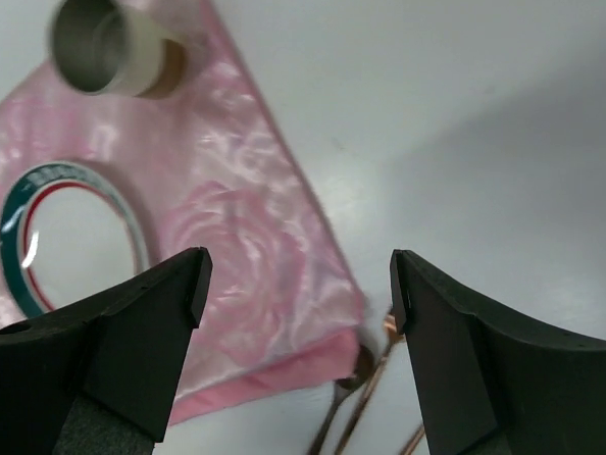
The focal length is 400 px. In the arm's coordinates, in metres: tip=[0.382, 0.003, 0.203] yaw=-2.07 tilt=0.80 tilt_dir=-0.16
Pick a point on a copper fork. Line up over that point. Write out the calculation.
Copper fork: at (360, 408)
Spot straight below the gripper: (383, 203)
Gap right in the picture ≈ -0.015 m
Gap up in the picture ≈ -0.185 m
Picture right, in the arm's axes = (cos(yaw), sin(yaw)) = (cos(-2.07), sin(-2.07)) = (-0.479, -0.878)
Picture up, in the arm's axes = (-sin(yaw), cos(yaw)) = (0.878, -0.479)
Move = gap right × picture right + gap up × picture up = -0.015 × (-0.479, -0.878) + (-0.185) × (0.878, -0.479) = (-0.155, 0.102) m
Target = tip + move = (0.382, 0.003) + (-0.155, 0.102) = (0.227, 0.105) m
Length of the move = √((-0.155)² + 0.102²) = 0.186 m
Lined up before the move (within 0.02 m)? 0.186 ≥ 0.02, so no
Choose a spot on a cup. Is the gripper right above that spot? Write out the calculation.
Cup: at (108, 49)
Spot straight below the gripper: (383, 203)
Gap right in the picture ≈ -0.218 m
Gap up in the picture ≈ 0.125 m
Picture right, in the arm's axes = (cos(yaw), sin(yaw)) = (cos(-2.07), sin(-2.07)) = (-0.479, -0.878)
Picture up, in the arm's axes = (-sin(yaw), cos(yaw)) = (0.878, -0.479)
Move = gap right × picture right + gap up × picture up = -0.218 × (-0.479, -0.878) + 0.125 × (0.878, -0.479) = (0.214, 0.132) m
Target = tip + move = (0.382, 0.003) + (0.214, 0.132) = (0.596, 0.135) m
Length of the move = √(0.214² + 0.132²) = 0.251 m
Lined up (within 0.02 m)? 0.251 ≥ 0.02, so no
